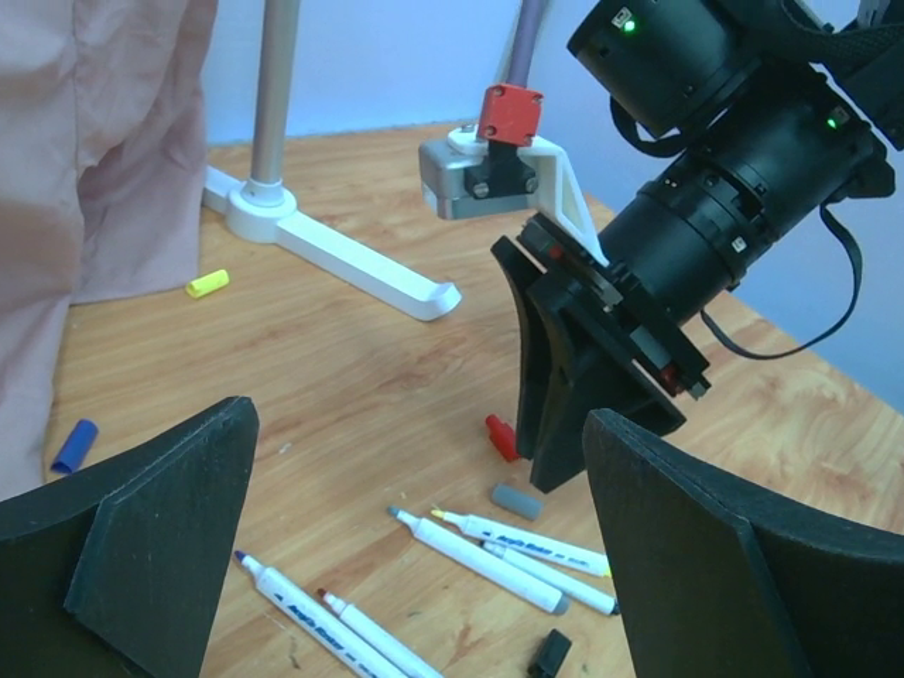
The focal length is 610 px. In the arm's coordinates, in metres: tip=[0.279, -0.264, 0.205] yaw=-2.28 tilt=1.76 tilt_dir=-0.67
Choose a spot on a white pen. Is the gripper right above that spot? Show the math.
White pen: at (541, 593)
Where the gripper would land: below the picture
Error right in the picture ≈ 0.111 m
Error up in the picture ≈ 0.069 m
Picture right, in the arm's axes = (cos(yaw), sin(yaw)) = (cos(-2.28), sin(-2.28)) = (-0.651, -0.759)
Picture up, in the arm's axes = (-sin(yaw), cos(yaw)) = (0.759, -0.651)
Move = error right * picture right + error up * picture up = 0.111 * (-0.651, -0.759) + 0.069 * (0.759, -0.651) = (-0.020, -0.129) m
Target = tip + move = (0.279, -0.264) + (-0.020, -0.129) = (0.259, -0.393) m
Length of the move = sqrt((-0.020)^2 + (-0.129)^2) = 0.131 m
Lined up (within 0.02 m)? 0.131 >= 0.02, so no
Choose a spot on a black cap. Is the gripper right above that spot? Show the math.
Black cap: at (554, 649)
Where the gripper would land: below the picture
Error right in the picture ≈ 0.113 m
Error up in the picture ≈ 0.037 m
Picture right, in the arm's axes = (cos(yaw), sin(yaw)) = (cos(-2.28), sin(-2.28)) = (-0.651, -0.759)
Picture up, in the arm's axes = (-sin(yaw), cos(yaw)) = (0.759, -0.651)
Move = error right * picture right + error up * picture up = 0.113 * (-0.651, -0.759) + 0.037 * (0.759, -0.651) = (-0.045, -0.110) m
Target = tip + move = (0.279, -0.264) + (-0.045, -0.110) = (0.234, -0.374) m
Length of the move = sqrt((-0.045)^2 + (-0.110)^2) = 0.119 m
Lined up (within 0.02 m)? 0.119 >= 0.02, so no
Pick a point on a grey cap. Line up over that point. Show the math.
Grey cap: at (509, 497)
Where the gripper would land: below the picture
Error right in the picture ≈ 0.097 m
Error up in the picture ≈ 0.128 m
Picture right, in the arm's axes = (cos(yaw), sin(yaw)) = (cos(-2.28), sin(-2.28)) = (-0.651, -0.759)
Picture up, in the arm's axes = (-sin(yaw), cos(yaw)) = (0.759, -0.651)
Move = error right * picture right + error up * picture up = 0.097 * (-0.651, -0.759) + 0.128 * (0.759, -0.651) = (0.034, -0.157) m
Target = tip + move = (0.279, -0.264) + (0.034, -0.157) = (0.313, -0.421) m
Length of the move = sqrt(0.034^2 + (-0.157)^2) = 0.161 m
Already lined up (within 0.02 m)? 0.161 >= 0.02, so no
